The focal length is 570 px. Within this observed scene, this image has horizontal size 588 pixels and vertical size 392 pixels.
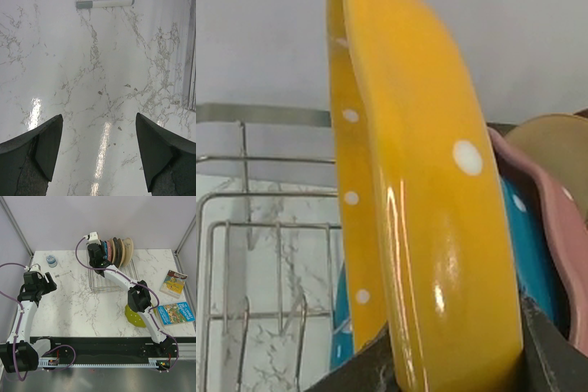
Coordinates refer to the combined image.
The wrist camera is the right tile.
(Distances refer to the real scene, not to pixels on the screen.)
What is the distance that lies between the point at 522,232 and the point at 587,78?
18.7cm

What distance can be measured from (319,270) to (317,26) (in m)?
0.157

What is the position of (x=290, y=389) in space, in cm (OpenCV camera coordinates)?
(-5.9, 11.4, 33.8)

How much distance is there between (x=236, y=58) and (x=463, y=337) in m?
0.274

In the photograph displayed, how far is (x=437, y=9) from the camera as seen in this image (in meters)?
0.302

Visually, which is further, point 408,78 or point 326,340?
point 326,340

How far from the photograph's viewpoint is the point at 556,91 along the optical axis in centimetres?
34.7

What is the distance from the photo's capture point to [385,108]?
0.110m

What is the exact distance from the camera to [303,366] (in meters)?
0.348

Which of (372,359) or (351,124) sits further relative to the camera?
(351,124)

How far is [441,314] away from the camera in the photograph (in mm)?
97

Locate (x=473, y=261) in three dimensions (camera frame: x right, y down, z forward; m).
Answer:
(0.015, 0.012, 0.102)

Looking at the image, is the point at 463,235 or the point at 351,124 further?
the point at 351,124

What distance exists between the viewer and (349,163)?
194 millimetres

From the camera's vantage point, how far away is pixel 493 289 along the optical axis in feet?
0.334

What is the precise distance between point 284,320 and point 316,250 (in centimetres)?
5.4

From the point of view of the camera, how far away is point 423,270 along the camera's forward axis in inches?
3.91
